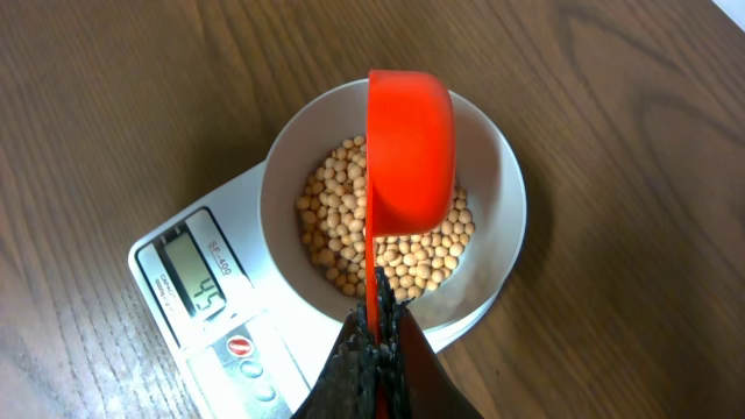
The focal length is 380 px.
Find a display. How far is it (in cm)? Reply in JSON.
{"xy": [205, 297], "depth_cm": 22.2}
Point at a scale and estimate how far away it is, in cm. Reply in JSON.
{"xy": [249, 338], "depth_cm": 21.6}
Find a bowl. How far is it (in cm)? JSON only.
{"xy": [330, 121], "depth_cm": 19.3}
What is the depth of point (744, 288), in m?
0.242
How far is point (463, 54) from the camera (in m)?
0.281
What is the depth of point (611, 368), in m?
0.230
